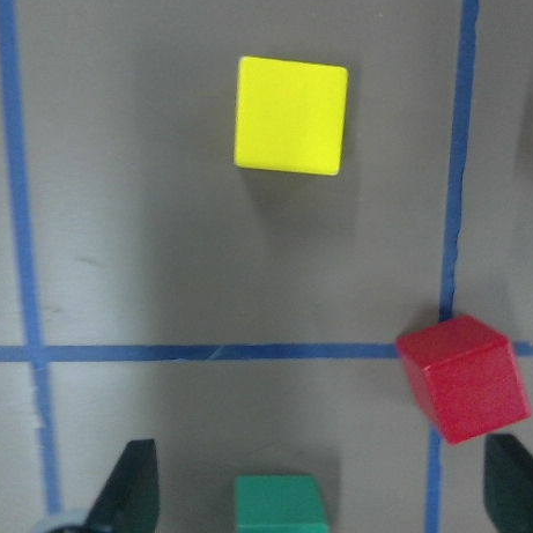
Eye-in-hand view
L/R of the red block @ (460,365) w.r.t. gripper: right
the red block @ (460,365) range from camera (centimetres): 27.9
